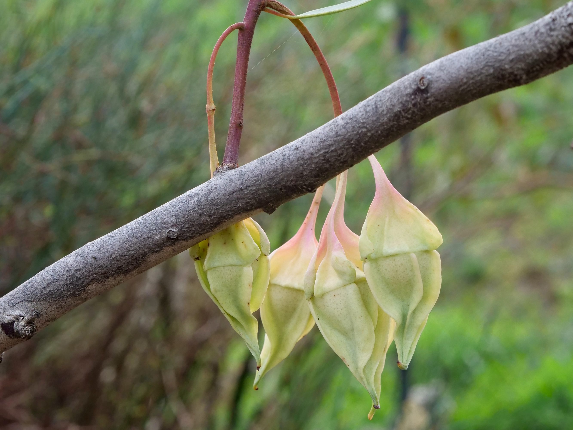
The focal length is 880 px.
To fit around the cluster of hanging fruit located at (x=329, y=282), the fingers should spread 6 cm.
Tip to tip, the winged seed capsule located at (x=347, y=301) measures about 6 cm.
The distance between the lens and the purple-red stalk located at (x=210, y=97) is 22 cm.
